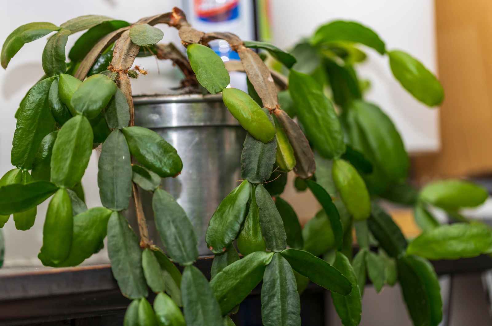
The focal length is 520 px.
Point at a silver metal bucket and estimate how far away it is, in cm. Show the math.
Location: (197, 154)
Endpoints: (190, 95), (201, 255)
Apparent span = sqrt((201 - 190)**2 + (255 - 95)**2) = 160 px
Real span ~ 13.0 cm
Distance from the camera = focal length * real span / apparent span = 520 * 13.0 / 160 = 42.2 cm
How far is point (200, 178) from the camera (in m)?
0.421
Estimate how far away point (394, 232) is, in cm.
46.9
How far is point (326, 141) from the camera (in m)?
0.420
